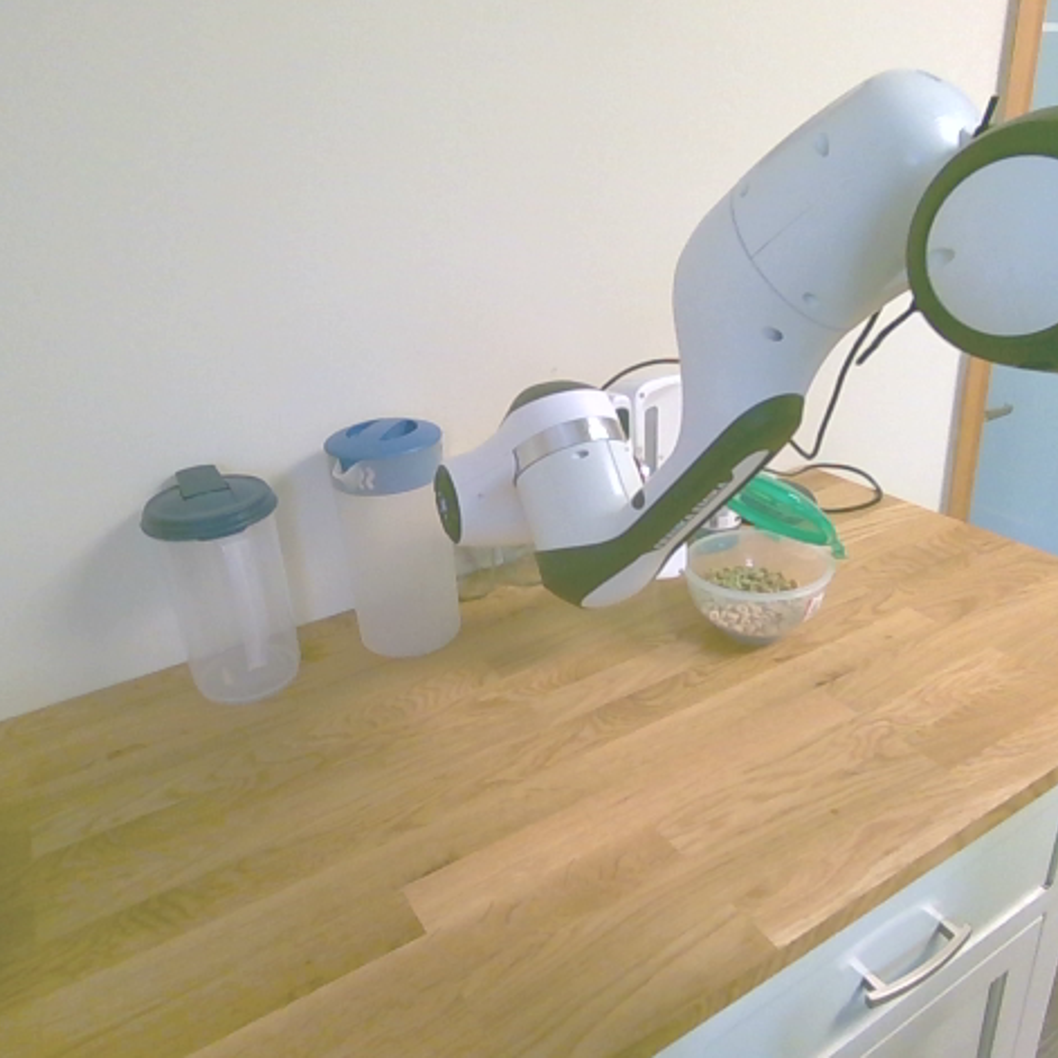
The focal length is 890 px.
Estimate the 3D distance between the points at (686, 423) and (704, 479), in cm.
3.8
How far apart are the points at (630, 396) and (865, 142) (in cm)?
39.5
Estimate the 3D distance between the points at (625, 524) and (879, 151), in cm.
28.8
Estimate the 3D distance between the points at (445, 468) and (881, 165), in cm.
41.8
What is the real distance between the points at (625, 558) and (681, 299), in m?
0.190
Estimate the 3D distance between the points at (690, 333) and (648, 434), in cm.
30.3
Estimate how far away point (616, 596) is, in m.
0.671
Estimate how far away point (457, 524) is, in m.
0.736
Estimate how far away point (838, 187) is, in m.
0.436
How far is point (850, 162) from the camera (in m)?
0.431
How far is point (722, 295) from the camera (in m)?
0.504
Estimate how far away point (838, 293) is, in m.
0.469
